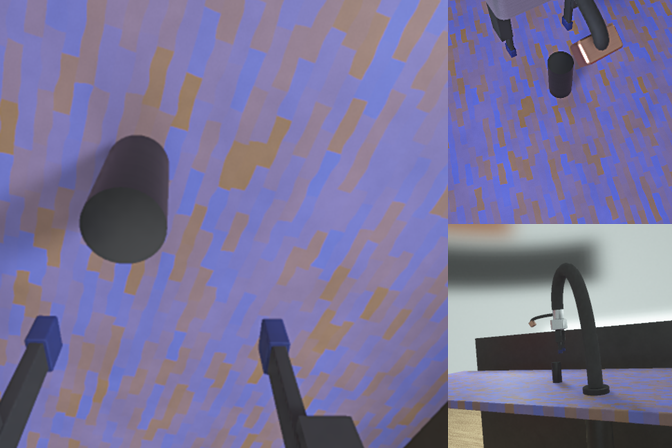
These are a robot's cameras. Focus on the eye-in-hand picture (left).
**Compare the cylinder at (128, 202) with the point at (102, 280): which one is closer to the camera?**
cylinder at (128, 202)

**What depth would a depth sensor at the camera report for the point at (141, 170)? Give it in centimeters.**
19.8

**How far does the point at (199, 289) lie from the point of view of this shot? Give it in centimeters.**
31.3

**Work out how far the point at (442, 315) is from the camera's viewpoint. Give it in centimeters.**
35.4

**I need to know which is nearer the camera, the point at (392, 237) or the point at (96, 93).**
point at (96, 93)

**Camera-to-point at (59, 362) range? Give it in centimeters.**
33.6

